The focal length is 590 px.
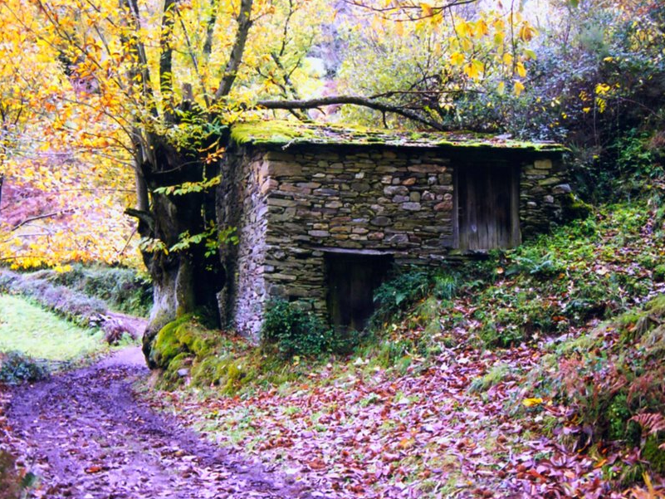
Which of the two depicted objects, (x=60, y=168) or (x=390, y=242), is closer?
(x=390, y=242)

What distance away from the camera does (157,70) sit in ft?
45.2

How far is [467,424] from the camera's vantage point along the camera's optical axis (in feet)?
20.6

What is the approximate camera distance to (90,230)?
1300 cm

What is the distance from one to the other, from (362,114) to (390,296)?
7.52 metres

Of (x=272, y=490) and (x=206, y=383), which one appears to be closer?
(x=272, y=490)

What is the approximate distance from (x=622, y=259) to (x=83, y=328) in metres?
19.0

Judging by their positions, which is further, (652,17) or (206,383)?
(652,17)

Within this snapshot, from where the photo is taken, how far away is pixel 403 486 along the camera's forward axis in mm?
5440

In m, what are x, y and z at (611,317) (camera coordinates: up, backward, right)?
(-0.90, -7.75, 3.70)

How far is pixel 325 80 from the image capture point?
30.4 metres

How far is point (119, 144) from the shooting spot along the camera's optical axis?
39.6 ft

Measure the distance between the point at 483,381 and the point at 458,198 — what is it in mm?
5659

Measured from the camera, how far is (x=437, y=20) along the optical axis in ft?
17.8

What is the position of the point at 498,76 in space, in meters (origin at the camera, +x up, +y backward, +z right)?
(4.18, -14.24, 4.02)

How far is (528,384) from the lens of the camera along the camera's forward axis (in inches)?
252

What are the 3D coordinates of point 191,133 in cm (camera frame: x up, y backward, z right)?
(236, -1211, -286)

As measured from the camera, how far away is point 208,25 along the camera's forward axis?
499 inches

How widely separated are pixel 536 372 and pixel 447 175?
5.99 meters

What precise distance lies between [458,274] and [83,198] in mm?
8862

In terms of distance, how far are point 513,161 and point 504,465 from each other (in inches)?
316

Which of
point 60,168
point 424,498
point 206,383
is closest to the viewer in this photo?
point 424,498

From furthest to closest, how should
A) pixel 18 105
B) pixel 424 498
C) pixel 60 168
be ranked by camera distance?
pixel 60 168
pixel 18 105
pixel 424 498
